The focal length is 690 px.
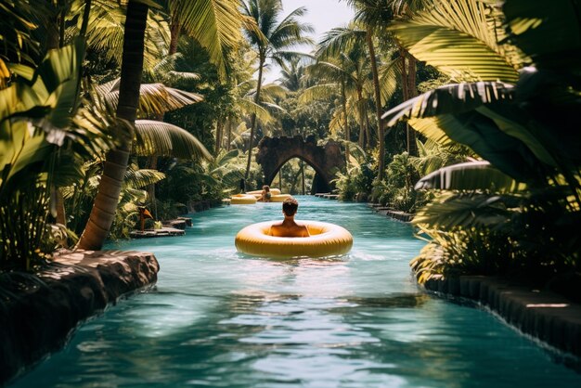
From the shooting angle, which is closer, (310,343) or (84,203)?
(310,343)

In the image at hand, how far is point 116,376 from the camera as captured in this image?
16.5 ft

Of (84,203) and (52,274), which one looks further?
(84,203)

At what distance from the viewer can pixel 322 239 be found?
11.3 m

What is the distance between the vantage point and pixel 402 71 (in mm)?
26266

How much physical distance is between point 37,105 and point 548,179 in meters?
5.11

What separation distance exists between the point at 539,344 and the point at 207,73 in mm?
20609

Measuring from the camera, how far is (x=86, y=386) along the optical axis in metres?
4.82

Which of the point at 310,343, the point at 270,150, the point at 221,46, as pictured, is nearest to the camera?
the point at 310,343

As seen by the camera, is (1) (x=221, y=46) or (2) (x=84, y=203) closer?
(1) (x=221, y=46)

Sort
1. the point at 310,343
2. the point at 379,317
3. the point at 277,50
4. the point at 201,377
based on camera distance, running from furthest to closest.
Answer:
the point at 277,50 → the point at 379,317 → the point at 310,343 → the point at 201,377

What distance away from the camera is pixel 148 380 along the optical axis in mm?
4926

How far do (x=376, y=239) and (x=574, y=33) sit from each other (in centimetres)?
1069

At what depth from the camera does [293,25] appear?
1548 inches

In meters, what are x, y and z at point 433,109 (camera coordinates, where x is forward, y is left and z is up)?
(5.48, -1.15, 0.68)

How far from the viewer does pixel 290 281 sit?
9.48 metres

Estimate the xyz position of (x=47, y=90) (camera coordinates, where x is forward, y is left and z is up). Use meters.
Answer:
(5.39, 1.91, 0.81)

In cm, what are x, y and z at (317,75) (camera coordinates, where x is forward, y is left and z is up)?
(3950, -158, 681)

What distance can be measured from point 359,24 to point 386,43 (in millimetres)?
2059

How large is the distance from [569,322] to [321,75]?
34677mm

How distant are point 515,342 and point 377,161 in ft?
96.8

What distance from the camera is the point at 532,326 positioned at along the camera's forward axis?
6.02 meters

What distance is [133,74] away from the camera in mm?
9016
